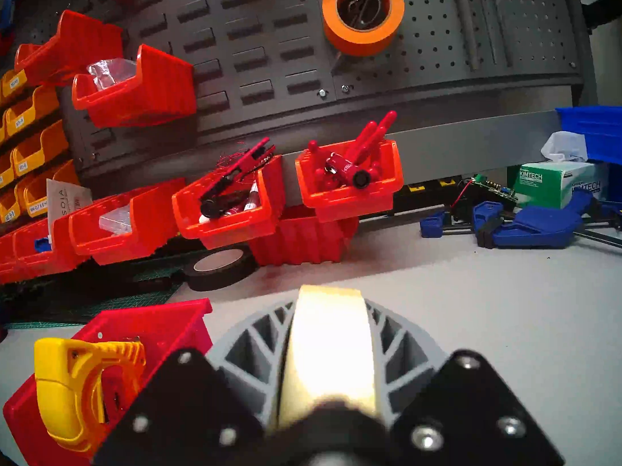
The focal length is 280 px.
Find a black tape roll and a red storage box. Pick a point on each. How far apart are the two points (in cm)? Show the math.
Black tape roll: at (222, 267), depth ~ 39.5 cm
Red storage box: at (167, 328), depth ~ 20.2 cm
Offset in the image plane ~ 3.4 cm
Depth offset = 39.5 - 20.2 = 19.3 cm
Total distance = sqrt(offset in the image plane**2 + depth offset**2) = sqrt(3.4**2 + 19.3**2) = 19.6 cm
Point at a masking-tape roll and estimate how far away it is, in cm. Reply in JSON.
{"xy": [352, 41], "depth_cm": 34.6}
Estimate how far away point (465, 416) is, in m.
0.055
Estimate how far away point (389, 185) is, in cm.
27.5
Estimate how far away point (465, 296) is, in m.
0.260
